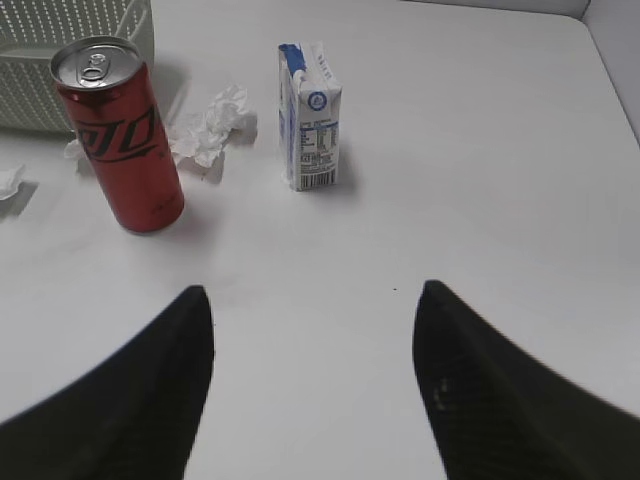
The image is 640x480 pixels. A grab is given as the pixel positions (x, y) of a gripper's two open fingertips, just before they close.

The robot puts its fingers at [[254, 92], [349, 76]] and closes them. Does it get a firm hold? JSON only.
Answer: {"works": true}

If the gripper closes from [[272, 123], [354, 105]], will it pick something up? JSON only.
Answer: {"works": true}

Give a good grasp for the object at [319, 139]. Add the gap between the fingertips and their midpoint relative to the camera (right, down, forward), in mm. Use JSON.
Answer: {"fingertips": [[278, 113], [346, 103]], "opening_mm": 54, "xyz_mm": [-7, -87, 378]}

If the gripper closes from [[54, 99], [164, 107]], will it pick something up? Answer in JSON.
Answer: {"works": true}

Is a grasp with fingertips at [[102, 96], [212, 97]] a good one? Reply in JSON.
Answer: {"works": false, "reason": "finger_hits_object"}

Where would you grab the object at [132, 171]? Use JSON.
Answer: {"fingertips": [[48, 116], [169, 86]]}

